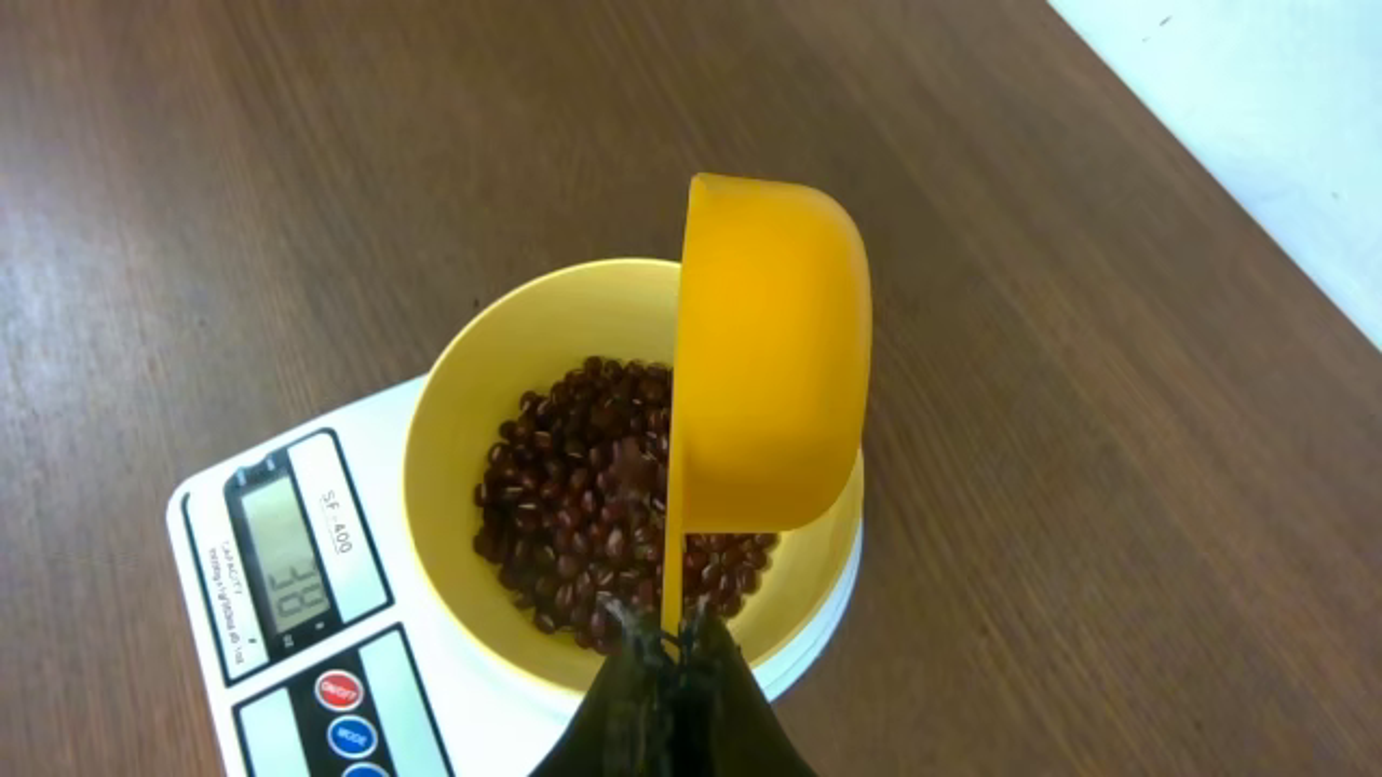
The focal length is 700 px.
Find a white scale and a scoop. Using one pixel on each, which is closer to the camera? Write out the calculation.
White scale: at (357, 691), depth ~ 21.3 cm
Scoop: at (774, 309), depth ~ 10.1 cm
Comparison: 10.1 < 21.3
Answer: scoop
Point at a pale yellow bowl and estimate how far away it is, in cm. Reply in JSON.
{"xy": [597, 309], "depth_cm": 21.6}
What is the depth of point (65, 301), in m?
0.281
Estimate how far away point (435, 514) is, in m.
0.185
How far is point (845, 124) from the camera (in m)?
0.354
